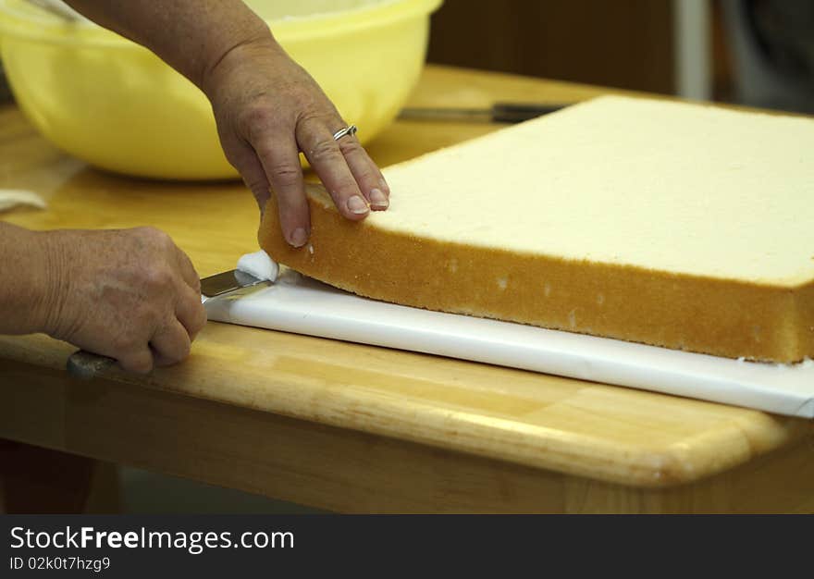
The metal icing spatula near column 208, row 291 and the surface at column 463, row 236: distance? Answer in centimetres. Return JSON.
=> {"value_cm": 22}
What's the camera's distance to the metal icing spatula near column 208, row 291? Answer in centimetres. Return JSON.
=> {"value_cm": 165}
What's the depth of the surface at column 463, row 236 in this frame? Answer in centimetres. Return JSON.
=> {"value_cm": 161}
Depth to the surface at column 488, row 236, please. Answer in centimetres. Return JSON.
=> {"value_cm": 161}
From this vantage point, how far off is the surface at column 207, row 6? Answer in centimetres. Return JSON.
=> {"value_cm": 182}
